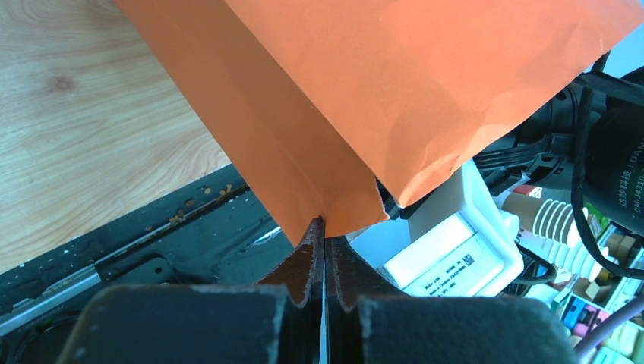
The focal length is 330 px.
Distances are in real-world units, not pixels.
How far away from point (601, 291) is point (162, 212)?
479.1 centimetres

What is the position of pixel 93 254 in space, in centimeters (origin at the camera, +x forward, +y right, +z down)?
(30.5, -22.1, 6.5)

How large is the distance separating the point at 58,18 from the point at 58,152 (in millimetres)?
96

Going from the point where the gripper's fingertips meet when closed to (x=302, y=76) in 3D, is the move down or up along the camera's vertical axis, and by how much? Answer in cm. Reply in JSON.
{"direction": "up", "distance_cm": 5.1}

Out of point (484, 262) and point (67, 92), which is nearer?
point (484, 262)

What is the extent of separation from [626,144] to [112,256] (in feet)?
1.239

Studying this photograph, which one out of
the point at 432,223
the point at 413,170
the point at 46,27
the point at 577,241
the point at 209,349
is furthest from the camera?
the point at 577,241

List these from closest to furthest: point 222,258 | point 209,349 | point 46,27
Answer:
point 209,349, point 46,27, point 222,258

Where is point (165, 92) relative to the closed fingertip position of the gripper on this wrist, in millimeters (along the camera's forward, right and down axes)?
(135, -140, -98)

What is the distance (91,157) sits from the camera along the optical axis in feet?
0.870

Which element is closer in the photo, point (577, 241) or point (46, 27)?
point (46, 27)

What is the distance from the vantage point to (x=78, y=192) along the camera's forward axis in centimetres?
26.7

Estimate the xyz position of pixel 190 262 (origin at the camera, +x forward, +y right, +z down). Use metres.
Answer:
(0.344, -0.144, 0.081)

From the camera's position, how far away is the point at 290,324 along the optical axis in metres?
0.041

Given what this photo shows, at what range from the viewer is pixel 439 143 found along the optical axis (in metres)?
0.098

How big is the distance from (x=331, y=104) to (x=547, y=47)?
0.070 meters

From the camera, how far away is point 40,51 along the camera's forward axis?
228 mm

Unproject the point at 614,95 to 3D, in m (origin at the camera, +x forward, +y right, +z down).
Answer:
(0.137, 0.121, -0.038)

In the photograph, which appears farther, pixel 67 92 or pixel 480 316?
pixel 67 92

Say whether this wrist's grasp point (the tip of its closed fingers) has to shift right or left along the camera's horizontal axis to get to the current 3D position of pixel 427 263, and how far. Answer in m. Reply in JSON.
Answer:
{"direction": "right", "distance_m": 0.034}

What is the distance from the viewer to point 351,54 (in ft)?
0.330

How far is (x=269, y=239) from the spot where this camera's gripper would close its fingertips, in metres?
0.258

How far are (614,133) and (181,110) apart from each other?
302mm

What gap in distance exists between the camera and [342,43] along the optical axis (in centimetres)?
10.1

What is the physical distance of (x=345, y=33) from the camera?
0.101 metres

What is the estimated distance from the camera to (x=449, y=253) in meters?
0.109

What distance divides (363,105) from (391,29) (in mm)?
25
